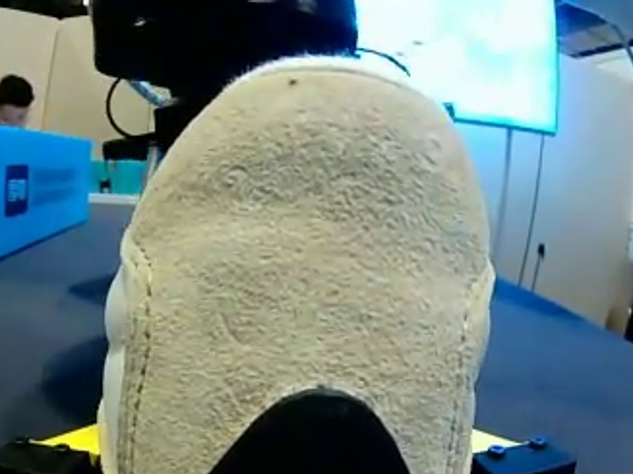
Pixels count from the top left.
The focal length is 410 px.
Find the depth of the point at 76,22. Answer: 221.0 centimeters
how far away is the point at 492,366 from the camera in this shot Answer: 25.2 centimeters
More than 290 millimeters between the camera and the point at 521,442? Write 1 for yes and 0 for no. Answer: 0
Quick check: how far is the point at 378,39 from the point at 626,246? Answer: 219.9 centimeters
